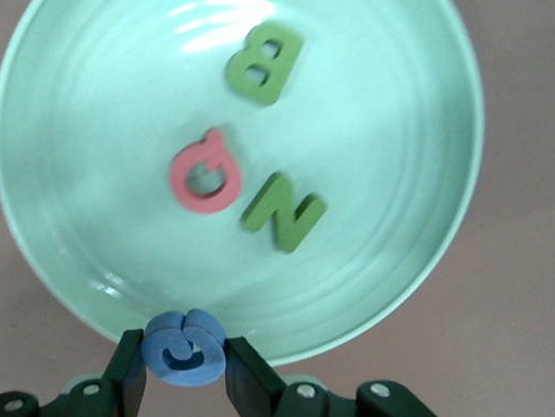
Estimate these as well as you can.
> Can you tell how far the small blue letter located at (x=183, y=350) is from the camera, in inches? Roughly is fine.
6in
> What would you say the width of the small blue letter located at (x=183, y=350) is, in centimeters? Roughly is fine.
3cm
